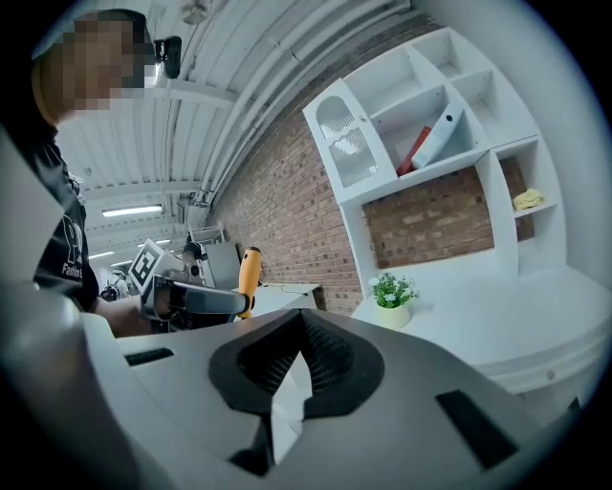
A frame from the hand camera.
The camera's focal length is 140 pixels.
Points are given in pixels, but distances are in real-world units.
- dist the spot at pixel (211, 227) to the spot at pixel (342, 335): 3.25 m
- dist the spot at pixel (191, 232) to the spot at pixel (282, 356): 2.97 m
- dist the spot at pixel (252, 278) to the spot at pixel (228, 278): 2.27 m
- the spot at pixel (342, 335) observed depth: 0.07 m
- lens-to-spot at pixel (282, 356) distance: 0.08 m
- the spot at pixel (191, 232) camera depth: 2.26 m
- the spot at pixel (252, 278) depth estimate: 0.18 m
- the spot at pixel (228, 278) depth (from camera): 2.08 m
